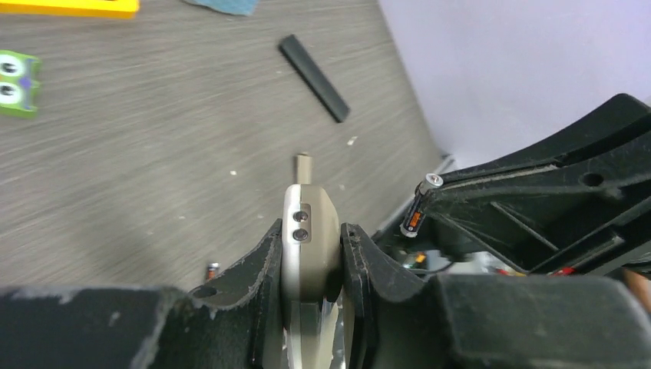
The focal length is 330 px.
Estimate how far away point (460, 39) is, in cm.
68.4
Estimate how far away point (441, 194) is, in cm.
17.5
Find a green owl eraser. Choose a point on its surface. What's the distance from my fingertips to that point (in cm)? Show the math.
Where the fingertips would meet: pixel (318, 226), depth ≈ 14.9 cm
Green owl eraser: pixel (19, 64), depth ≈ 25.9 cm
Forward = object depth - fingertip depth = 25.9 - 14.9 = 11.0 cm
Right of the fingertips ≈ -23.8 cm
Down from the fingertips ≈ -11.3 cm
Total distance = √(forward² + right² + down²) = √(11.0² + (-23.8)² + (-11.3)²) = 28.6 cm
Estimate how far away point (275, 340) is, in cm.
9.3
